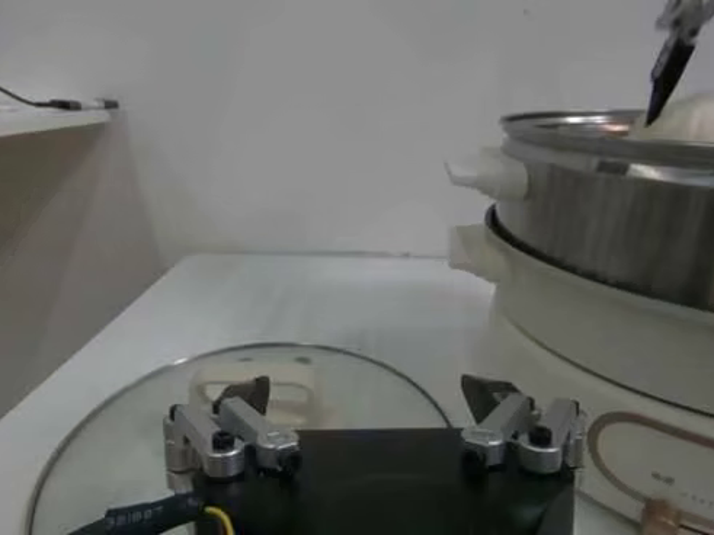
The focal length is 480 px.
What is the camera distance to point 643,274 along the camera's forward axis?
235mm

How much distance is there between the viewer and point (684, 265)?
22.1cm

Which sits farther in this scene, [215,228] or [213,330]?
[215,228]

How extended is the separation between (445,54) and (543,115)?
251 millimetres

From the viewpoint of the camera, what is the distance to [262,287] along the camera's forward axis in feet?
2.00

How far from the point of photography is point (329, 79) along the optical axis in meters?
0.63

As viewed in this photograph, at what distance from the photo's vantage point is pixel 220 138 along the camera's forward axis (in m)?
0.67

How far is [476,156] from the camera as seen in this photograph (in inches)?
12.58

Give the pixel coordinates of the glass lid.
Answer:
(133, 420)

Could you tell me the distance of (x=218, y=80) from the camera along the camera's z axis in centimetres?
63.9

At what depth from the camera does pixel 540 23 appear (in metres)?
0.59

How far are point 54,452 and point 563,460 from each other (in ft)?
1.11

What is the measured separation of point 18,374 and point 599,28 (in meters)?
1.06

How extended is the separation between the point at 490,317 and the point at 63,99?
59.5 cm

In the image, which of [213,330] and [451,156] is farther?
[451,156]

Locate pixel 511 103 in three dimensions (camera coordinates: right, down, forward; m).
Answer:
(0.200, -0.213, 0.628)

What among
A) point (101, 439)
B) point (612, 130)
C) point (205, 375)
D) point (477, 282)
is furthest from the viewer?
point (477, 282)

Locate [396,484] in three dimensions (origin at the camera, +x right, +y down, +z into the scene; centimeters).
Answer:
(1.2, 6.7, 14.7)
